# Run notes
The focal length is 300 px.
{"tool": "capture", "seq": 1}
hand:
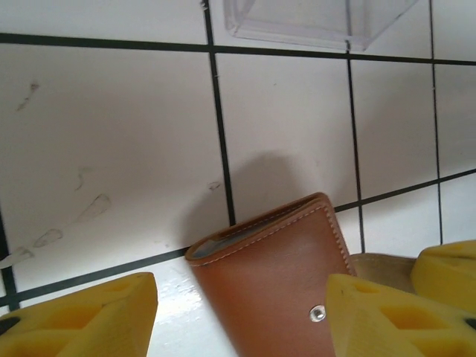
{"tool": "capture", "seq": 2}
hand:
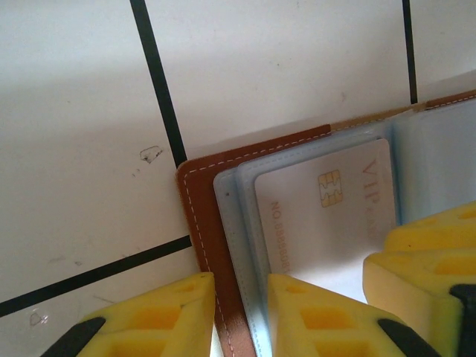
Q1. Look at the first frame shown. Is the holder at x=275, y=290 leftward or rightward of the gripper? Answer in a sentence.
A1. Horizontally, the holder at x=275, y=290 is offset from the gripper to the right.

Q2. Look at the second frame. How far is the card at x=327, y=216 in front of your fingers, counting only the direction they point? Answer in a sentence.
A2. Along the gripper's pointing direction, the card at x=327, y=216 lies ahead of the fingertips by 0.015 meters.

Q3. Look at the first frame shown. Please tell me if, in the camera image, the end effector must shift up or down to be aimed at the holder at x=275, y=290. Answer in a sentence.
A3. In image space, the end effector points at the holder at x=275, y=290 after moving down.

